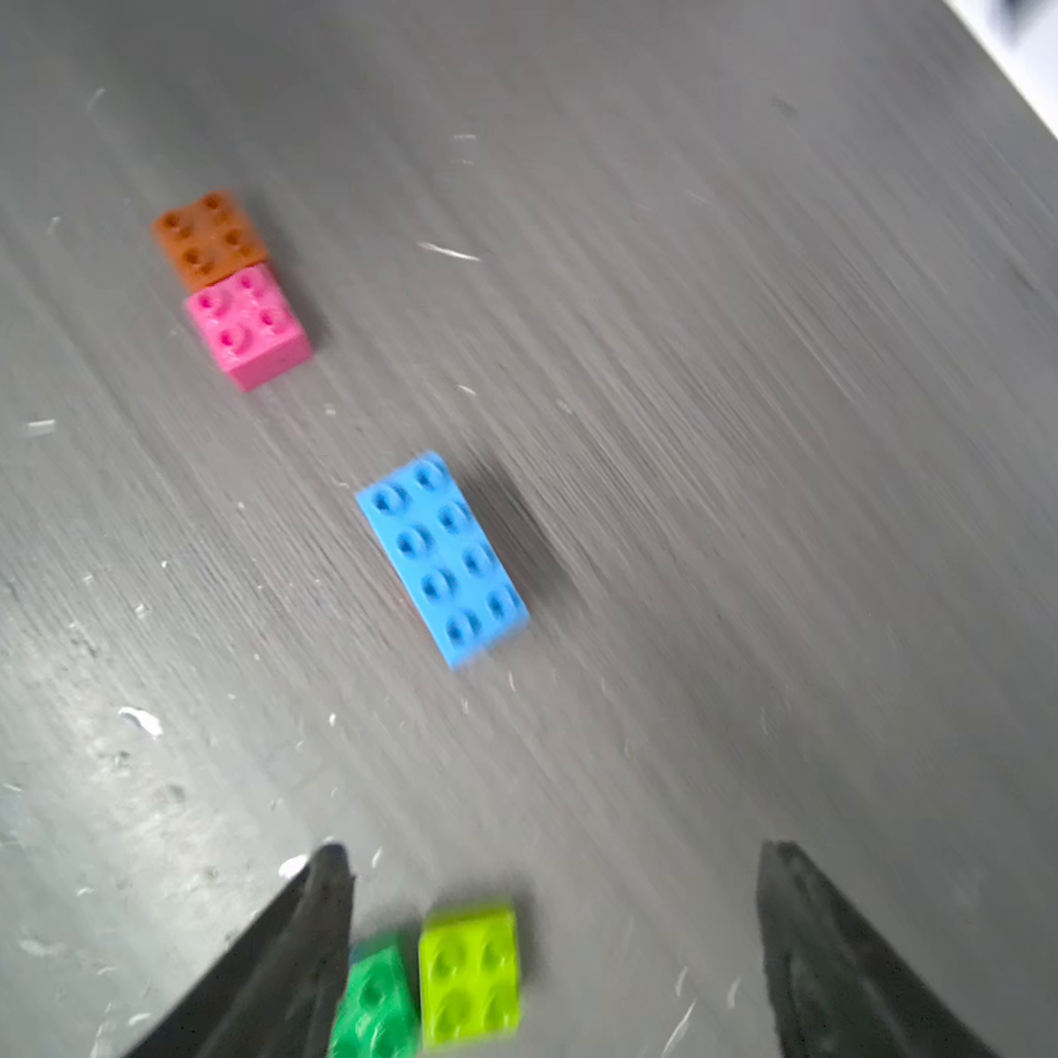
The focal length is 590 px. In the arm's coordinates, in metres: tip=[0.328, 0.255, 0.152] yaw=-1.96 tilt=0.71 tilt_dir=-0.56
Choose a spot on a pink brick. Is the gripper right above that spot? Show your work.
Pink brick: at (241, 310)
Going straight down, the gripper lands at: (527, 761)
Offset right in the image: about -0.116 m
Offset up in the image: about 0.156 m
Image right, in the arm's axes = (cos(yaw), sin(yaw)) = (cos(-1.96), sin(-1.96)) = (-0.379, -0.925)
Image up, in the arm's axes = (-sin(yaw), cos(yaw)) = (0.925, -0.379)
Move = offset right * image right + offset up * image up = -0.116 * (-0.379, -0.925) + 0.156 * (0.925, -0.379) = (0.188, 0.048) m
Goal = tip + move = (0.328, 0.255) + (0.188, 0.048) = (0.516, 0.303) m
Length of the move = sqrt(0.188^2 + 0.048^2) = 0.194 m
Lined up (within 0.02 m)? 0.194 >= 0.02, so no
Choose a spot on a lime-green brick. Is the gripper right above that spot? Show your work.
Lime-green brick: at (470, 949)
Going straight down, the gripper lands at: (527, 761)
Offset right in the image: about -0.019 m
Offset up in the image: about -0.054 m
Image right, in the arm's axes = (cos(yaw), sin(yaw)) = (cos(-1.96), sin(-1.96)) = (-0.379, -0.925)
Image up, in the arm's axes = (-sin(yaw), cos(yaw)) = (0.925, -0.379)
Move = offset right * image right + offset up * image up = -0.019 * (-0.379, -0.925) + (-0.054) * (0.925, -0.379) = (-0.043, 0.038) m
Goal = tip + move = (0.328, 0.255) + (-0.043, 0.038) = (0.285, 0.293) m
Length of the move = sqrt((-0.043)^2 + 0.038^2) = 0.057 m
Lined up (within 0.02 m)? 0.057 >= 0.02, so no
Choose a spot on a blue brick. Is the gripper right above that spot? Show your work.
Blue brick: at (417, 512)
Going straight down, the gripper lands at: (527, 761)
Offset right in the image: about -0.042 m
Offset up in the image: about 0.080 m
Image right, in the arm's axes = (cos(yaw), sin(yaw)) = (cos(-1.96), sin(-1.96)) = (-0.379, -0.925)
Image up, in the arm's axes = (-sin(yaw), cos(yaw)) = (0.925, -0.379)
Move = offset right * image right + offset up * image up = -0.042 * (-0.379, -0.925) + 0.080 * (0.925, -0.379) = (0.090, 0.009) m
Goal = tip + move = (0.328, 0.255) + (0.090, 0.009) = (0.418, 0.264) m
Length of the move = sqrt(0.090^2 + 0.009^2) = 0.090 m
Lined up (within 0.02 m)? 0.090 >= 0.02, so no
